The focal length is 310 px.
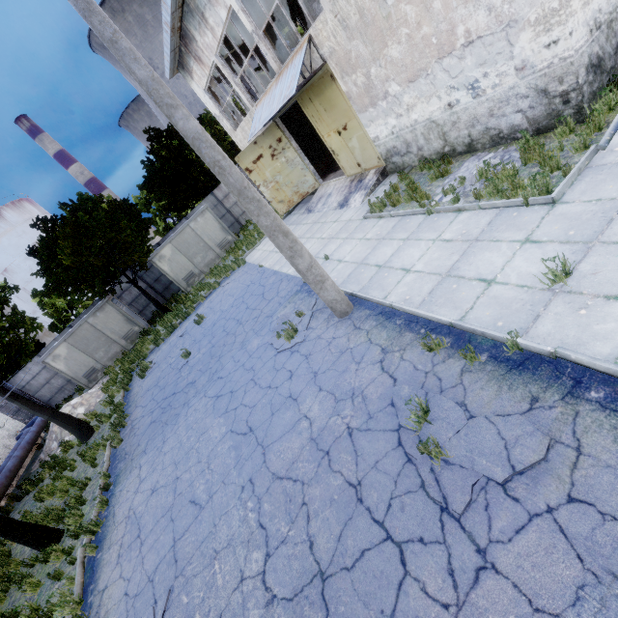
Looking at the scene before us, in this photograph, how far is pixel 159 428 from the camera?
9.78m

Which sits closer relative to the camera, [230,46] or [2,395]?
[2,395]

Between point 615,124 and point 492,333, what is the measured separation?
5210 mm

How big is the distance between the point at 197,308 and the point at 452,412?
15.7 meters

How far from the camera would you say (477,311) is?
509 centimetres

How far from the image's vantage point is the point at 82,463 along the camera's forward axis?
39.4 feet

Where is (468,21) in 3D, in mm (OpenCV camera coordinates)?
(3511, -6312, 6789)

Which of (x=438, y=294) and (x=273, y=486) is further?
(x=438, y=294)

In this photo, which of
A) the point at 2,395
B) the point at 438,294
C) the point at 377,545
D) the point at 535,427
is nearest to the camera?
the point at 535,427

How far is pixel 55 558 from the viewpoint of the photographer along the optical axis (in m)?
8.33

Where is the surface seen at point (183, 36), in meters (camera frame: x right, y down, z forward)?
(-6.18, -13.48, 15.27)

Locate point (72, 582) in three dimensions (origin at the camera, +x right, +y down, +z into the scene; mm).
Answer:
(-5301, 6146, 6938)

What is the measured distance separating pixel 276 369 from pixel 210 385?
2944 millimetres

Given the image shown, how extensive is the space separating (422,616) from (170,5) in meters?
19.9

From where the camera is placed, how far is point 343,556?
3.84 m

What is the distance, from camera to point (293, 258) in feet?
21.6

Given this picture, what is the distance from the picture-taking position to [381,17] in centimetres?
802

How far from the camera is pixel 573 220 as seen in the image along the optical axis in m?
5.12

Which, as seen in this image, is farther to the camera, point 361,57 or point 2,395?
point 2,395

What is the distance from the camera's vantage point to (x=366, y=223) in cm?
1050

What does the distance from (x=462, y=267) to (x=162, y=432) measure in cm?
940

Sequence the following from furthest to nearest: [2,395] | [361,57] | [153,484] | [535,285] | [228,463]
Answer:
[2,395] > [361,57] > [153,484] > [228,463] > [535,285]

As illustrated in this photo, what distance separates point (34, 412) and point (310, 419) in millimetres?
13424
